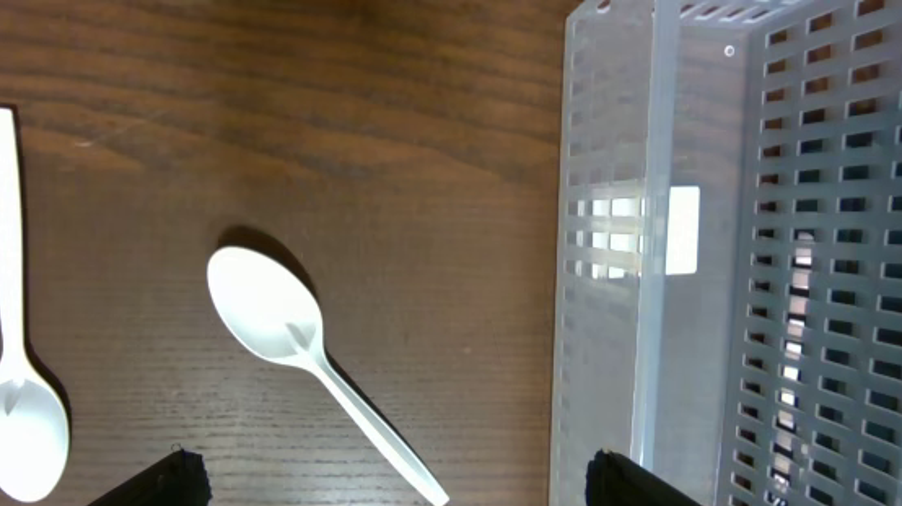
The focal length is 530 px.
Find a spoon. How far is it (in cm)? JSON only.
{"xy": [266, 306], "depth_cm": 23.6}
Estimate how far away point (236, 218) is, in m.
0.24
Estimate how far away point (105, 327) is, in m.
0.23
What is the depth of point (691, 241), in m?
0.28
